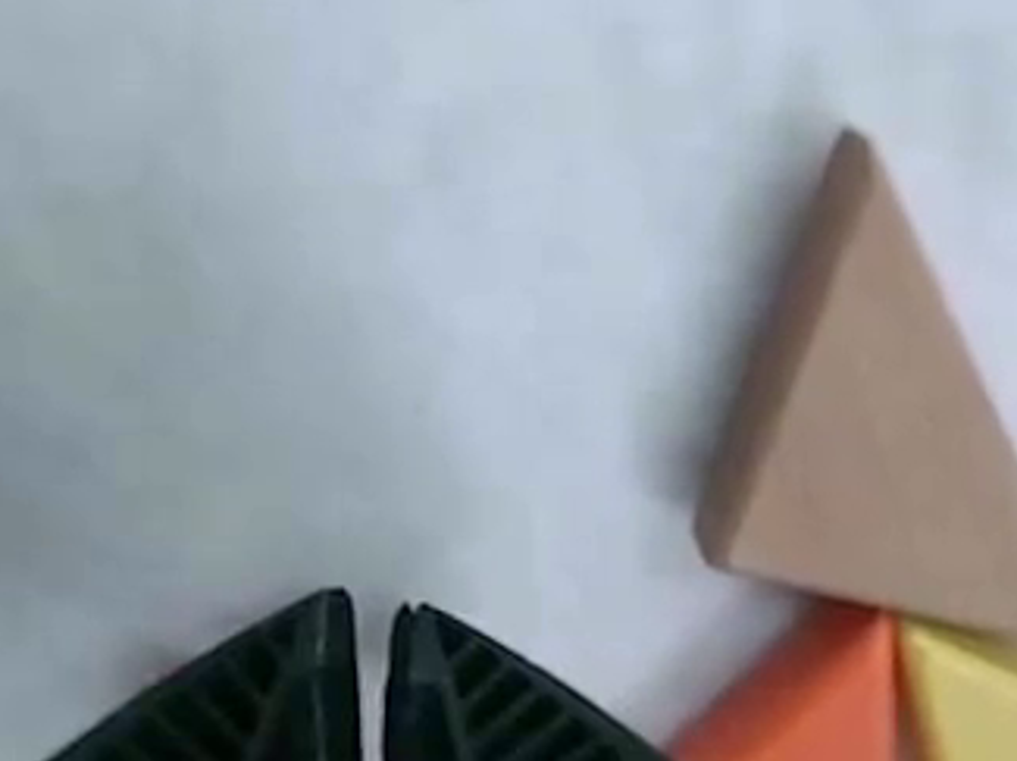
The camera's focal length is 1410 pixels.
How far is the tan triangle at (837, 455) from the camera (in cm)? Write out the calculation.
Real size ~ 2.5 cm
Edge pixels: (695, 522), (987, 386)
Apparent size = sqrt((987 - 695)**2 + (522 - 386)**2) = 322 px
Depth = focal length * real size / apparent size = 1410 * 2.5 / 322 = 10.9 cm
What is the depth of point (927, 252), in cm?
10.8
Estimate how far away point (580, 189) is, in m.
0.108
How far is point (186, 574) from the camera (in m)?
0.124
